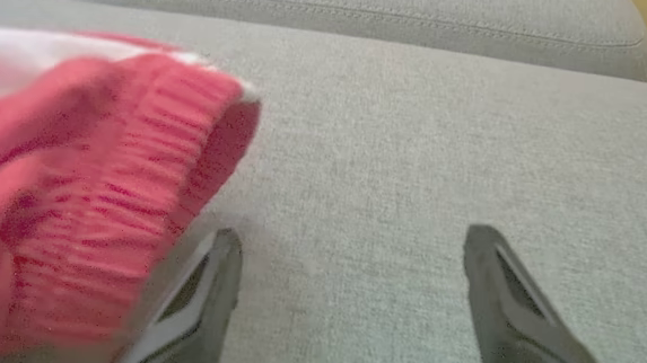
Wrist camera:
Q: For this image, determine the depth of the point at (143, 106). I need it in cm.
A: Estimated at 12.5 centimetres.
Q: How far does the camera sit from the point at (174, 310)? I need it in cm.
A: The point at (174, 310) sits about 8.9 centimetres away.
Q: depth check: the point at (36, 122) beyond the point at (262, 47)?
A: nope
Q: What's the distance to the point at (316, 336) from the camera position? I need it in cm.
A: 15.2 centimetres.
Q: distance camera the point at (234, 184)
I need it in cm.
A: About 19.7 centimetres.
